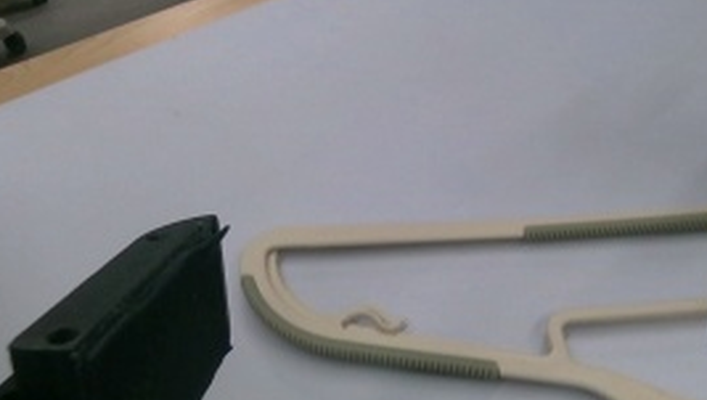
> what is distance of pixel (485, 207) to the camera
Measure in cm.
Maybe 29.6 cm.
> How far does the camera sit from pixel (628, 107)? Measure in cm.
Estimated at 34.8 cm.
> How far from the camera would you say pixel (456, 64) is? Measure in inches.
Maybe 15.7 in.
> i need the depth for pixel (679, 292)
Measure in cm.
Its depth is about 24.5 cm.
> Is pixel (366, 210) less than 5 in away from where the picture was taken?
no
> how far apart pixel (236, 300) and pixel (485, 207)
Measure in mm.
I'd say 132 mm.
